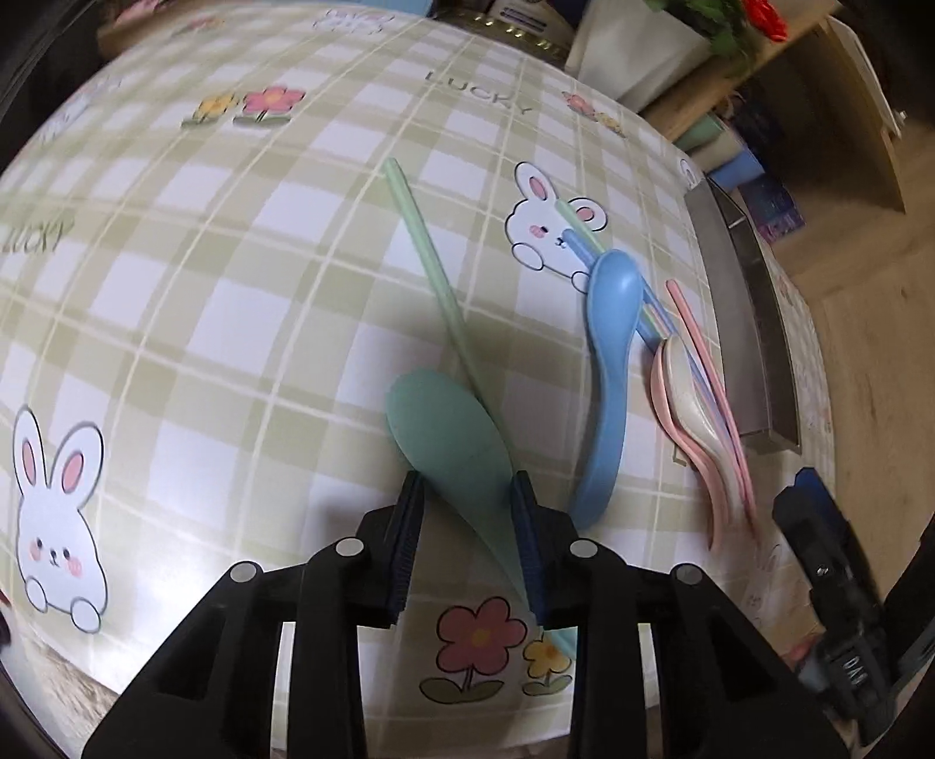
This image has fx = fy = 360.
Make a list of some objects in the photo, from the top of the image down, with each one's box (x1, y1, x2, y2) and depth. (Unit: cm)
1. red flower: [562, 92, 597, 121]; 27.8 cm
2. green chopstick: [555, 199, 606, 255]; 19.8 cm
3. blue spoon: [569, 249, 643, 530]; 17.8 cm
4. pink chopstick: [666, 279, 760, 540]; 22.4 cm
5. white spoon: [662, 335, 743, 523]; 17.5 cm
6. pink spoon: [650, 340, 728, 553]; 17.4 cm
7. red flower: [437, 597, 527, 676]; 12.3 cm

